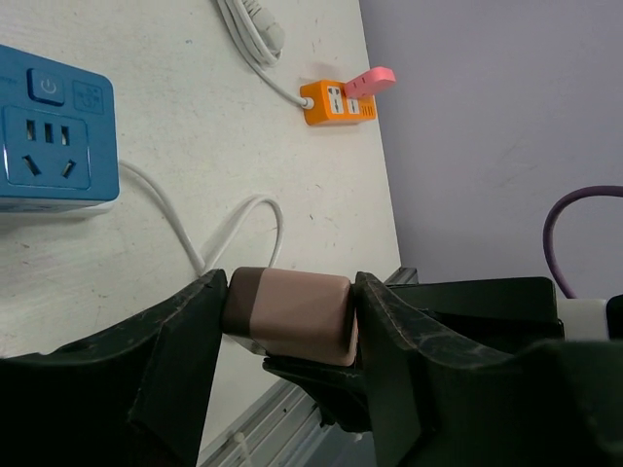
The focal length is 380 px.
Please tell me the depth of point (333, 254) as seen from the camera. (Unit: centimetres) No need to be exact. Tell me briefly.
Close to 52 centimetres.
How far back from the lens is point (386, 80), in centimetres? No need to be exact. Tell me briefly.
Roughly 48 centimetres.
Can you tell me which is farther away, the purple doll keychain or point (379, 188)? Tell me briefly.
I don't see a purple doll keychain.
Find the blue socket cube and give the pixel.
(54, 131)
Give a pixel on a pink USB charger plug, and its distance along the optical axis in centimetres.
(291, 309), 13 centimetres
